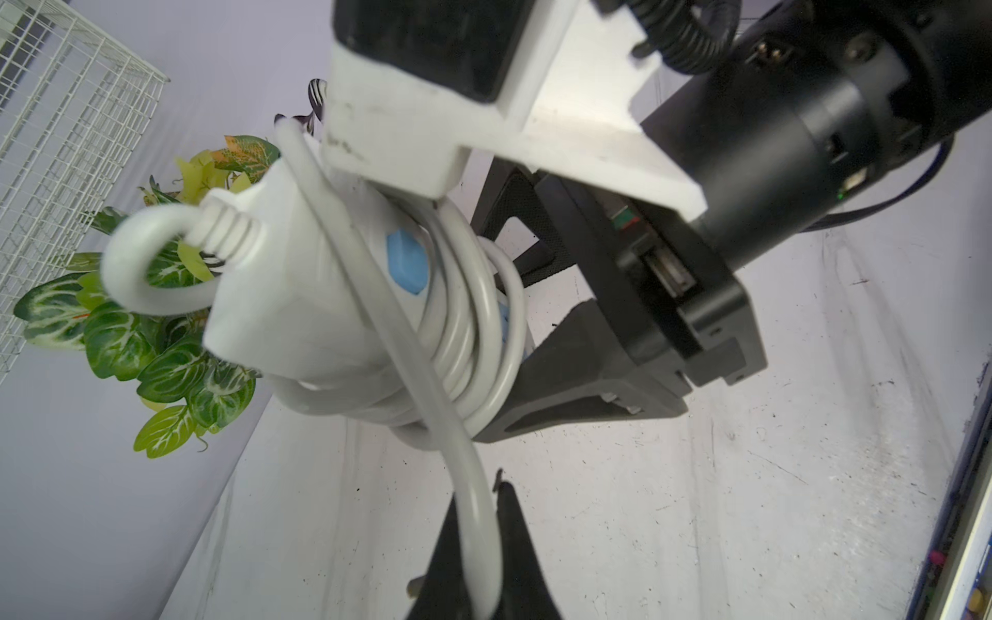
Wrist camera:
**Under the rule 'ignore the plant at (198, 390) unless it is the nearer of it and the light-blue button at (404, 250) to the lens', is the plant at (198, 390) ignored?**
Yes

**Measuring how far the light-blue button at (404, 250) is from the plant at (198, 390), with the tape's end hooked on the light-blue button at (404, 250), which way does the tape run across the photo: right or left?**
Left

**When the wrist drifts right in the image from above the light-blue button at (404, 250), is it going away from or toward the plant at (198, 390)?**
Away from

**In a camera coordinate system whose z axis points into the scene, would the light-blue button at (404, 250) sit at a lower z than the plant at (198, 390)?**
Yes

